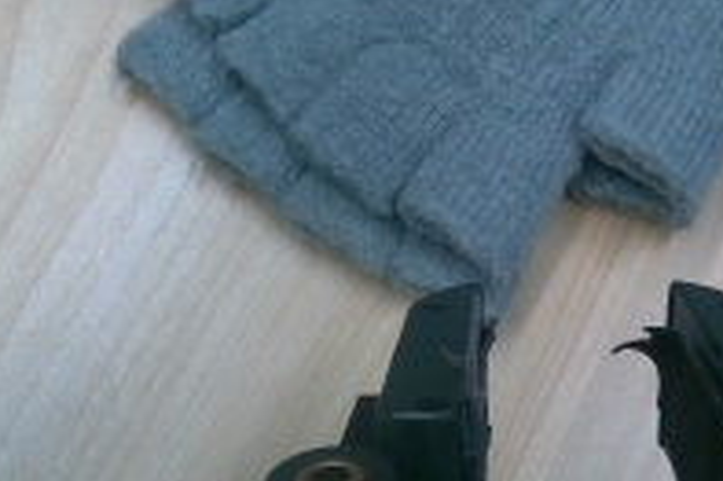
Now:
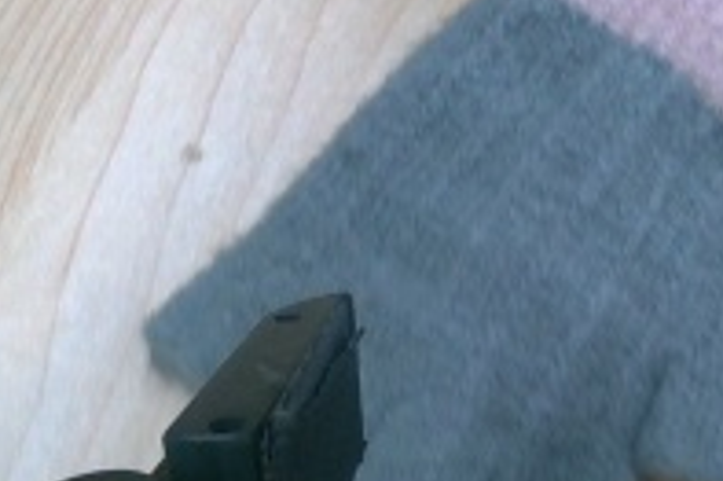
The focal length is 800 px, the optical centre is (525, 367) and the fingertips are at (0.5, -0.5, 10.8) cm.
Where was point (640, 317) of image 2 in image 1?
[604, 12]
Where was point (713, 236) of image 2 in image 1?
out of view
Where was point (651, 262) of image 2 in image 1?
out of view
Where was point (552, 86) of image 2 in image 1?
out of view
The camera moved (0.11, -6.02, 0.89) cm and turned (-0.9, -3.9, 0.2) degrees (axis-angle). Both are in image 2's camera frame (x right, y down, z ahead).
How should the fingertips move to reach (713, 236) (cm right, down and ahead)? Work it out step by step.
Match in image 1: out of view, so can't triangulate
Depth by eye: about 16.4 cm
Right of the camera = (x - centre x) * depth / focal length = (713 - 525) * 16.4 / 800 = 3.9 cm
Down from the camera = (y - centre y) * depth / focal length = (236 - 367) * 16.4 / 800 = -2.7 cm
Offset = (right, down, depth) - fingertips = (3.9, -2.7, 16.4) - (0.5, -0.5, 10.8) = (3.4, -2.2, 5.6) cm
Between the fingers? no
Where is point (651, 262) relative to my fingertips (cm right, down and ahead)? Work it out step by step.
Match in image 1: out of view, so can't triangulate
Depth by eye: about 16.4 cm
Right of the camera = (x - centre x) * depth / focal length = (651 - 525) * 16.4 / 800 = 2.6 cm
Down from the camera = (y - centre y) * depth / focal length = (262 - 367) * 16.4 / 800 = -2.2 cm
Offset = (right, down, depth) - fingertips = (2.6, -2.2, 16.4) - (0.5, -0.5, 10.8) = (2.1, -1.7, 5.6) cm
Between the fingers? no
